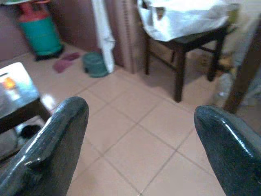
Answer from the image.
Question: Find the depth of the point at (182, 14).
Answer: about 78.9 cm

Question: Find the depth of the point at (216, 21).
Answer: about 85.8 cm

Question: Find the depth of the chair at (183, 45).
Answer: about 81.1 cm

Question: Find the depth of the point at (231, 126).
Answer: about 6.9 cm

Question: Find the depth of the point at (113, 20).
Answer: about 113.2 cm

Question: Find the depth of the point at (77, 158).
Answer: about 8.5 cm

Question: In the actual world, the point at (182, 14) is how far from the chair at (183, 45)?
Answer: about 14.0 cm

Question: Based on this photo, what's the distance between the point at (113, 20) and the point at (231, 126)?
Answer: about 120.6 cm

